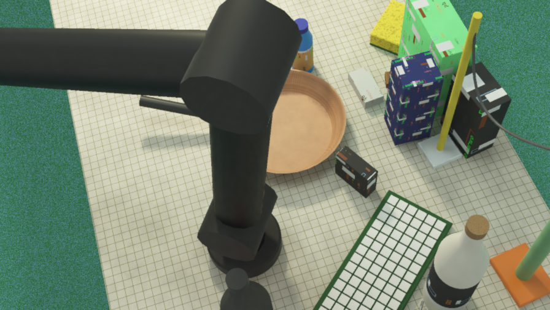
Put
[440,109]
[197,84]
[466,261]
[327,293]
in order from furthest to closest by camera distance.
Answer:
1. [440,109]
2. [327,293]
3. [466,261]
4. [197,84]

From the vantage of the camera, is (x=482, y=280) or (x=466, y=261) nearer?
(x=466, y=261)

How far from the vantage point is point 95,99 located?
143.0cm

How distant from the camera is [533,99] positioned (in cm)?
245.3

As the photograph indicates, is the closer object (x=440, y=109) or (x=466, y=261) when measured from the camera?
(x=466, y=261)

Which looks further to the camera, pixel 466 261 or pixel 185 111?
pixel 185 111

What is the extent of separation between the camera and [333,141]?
1.319 metres

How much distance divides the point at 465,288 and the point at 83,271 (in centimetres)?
153.6

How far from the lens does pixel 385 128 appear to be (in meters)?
1.347

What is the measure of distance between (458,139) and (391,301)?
1.135ft

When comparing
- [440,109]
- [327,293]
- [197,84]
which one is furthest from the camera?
[440,109]

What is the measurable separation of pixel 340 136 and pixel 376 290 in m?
0.301

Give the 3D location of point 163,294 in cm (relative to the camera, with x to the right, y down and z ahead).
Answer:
(-19.8, 24.8, 120.8)

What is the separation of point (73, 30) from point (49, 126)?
1.795m

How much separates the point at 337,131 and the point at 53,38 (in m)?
0.628

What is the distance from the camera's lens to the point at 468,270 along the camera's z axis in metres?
0.980

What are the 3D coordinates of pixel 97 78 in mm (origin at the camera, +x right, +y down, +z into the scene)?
(-212, -91, 811)

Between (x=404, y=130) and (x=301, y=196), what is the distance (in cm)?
22.9

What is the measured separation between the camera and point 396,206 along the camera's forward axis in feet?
4.087

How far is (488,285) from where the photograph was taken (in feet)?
3.864

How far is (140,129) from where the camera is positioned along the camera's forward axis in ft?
4.544

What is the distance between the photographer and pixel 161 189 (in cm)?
131.4

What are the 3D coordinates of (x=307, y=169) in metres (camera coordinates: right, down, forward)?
(0.063, 0.028, 1.313)
